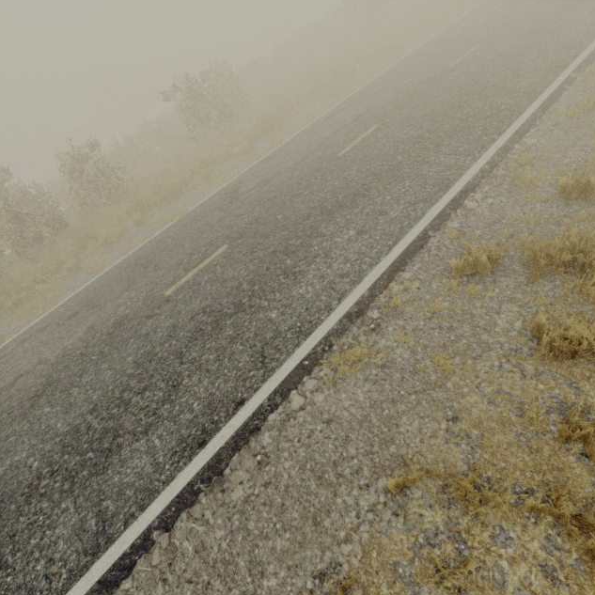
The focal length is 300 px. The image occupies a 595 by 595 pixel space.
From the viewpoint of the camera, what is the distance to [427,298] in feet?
14.6

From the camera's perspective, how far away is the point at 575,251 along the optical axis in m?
3.92

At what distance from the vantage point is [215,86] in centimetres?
1869

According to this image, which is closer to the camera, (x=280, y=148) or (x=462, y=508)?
(x=462, y=508)

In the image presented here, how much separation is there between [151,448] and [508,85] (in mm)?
11297

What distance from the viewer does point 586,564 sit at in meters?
2.27

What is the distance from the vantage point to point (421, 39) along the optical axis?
1516cm

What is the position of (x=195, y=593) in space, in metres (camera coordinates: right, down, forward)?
(-1.03, 2.98, 3.03)

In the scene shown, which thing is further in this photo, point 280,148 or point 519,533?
point 280,148

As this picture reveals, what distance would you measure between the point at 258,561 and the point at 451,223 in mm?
5564

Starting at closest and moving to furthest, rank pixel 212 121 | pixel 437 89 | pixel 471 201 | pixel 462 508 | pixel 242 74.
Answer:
pixel 462 508, pixel 471 201, pixel 437 89, pixel 212 121, pixel 242 74

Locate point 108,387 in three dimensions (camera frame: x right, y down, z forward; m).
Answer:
(-3.22, 1.54, 5.16)

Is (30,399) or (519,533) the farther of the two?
(30,399)

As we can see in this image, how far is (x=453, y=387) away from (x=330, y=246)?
10.7 ft

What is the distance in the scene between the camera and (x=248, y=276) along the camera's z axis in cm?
595

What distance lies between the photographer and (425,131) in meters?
7.59

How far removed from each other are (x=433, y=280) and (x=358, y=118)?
7581mm

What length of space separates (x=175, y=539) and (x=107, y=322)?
187 inches

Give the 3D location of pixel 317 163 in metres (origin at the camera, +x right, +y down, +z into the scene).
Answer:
(0.56, -3.81, 8.51)

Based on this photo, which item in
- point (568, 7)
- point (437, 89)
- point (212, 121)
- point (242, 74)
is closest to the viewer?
point (437, 89)

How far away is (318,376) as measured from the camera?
4.19 meters
